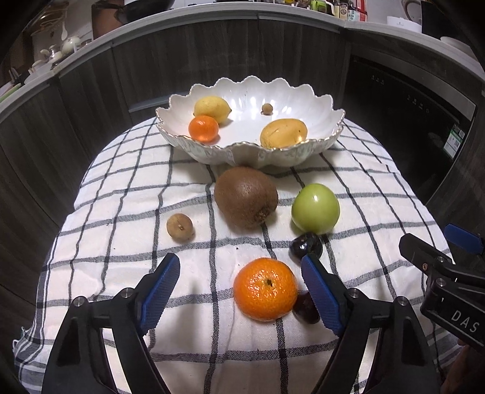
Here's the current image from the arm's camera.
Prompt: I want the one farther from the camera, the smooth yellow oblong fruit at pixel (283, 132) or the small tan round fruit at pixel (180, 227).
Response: The smooth yellow oblong fruit

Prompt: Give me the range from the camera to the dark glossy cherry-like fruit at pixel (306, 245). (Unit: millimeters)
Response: 147 mm

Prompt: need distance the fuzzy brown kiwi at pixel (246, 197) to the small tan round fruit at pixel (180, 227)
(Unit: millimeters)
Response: 66 mm

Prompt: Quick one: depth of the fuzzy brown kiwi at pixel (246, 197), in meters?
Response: 0.156 m

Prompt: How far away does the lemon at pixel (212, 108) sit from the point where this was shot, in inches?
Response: 10.7 in

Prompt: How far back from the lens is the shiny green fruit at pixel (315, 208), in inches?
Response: 5.9 in

